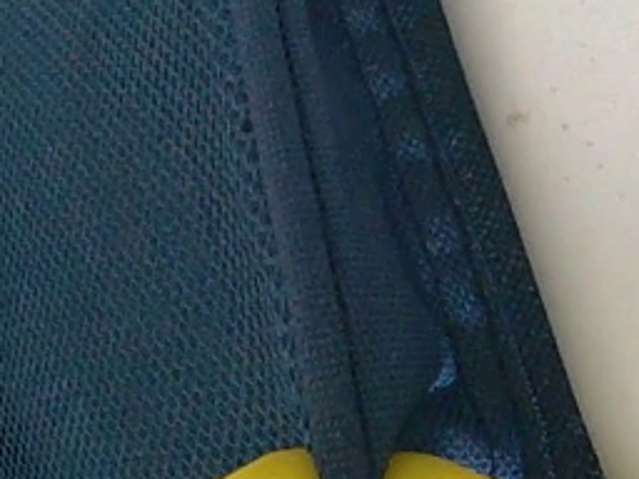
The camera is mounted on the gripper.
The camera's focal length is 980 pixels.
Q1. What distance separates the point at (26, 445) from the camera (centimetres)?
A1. About 12.4 centimetres

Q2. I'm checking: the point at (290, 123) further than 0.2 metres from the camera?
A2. No

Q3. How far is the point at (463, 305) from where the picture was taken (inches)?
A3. About 4.3 inches

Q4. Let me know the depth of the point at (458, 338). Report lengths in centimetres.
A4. About 10.8 centimetres

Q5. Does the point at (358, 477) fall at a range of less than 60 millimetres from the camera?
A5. No

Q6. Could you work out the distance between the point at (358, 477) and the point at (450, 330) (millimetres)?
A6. About 27 millimetres

